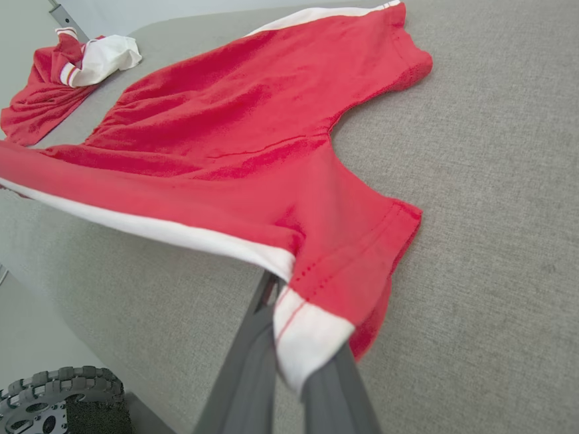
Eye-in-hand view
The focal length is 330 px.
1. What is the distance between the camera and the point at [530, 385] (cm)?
14.8 centimetres
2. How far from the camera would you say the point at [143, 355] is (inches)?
9.6 inches
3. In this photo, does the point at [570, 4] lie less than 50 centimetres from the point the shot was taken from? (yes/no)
yes
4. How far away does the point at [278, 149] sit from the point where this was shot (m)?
0.244 metres
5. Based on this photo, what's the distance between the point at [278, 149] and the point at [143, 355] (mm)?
183 millimetres
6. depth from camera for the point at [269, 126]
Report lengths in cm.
27.1 centimetres
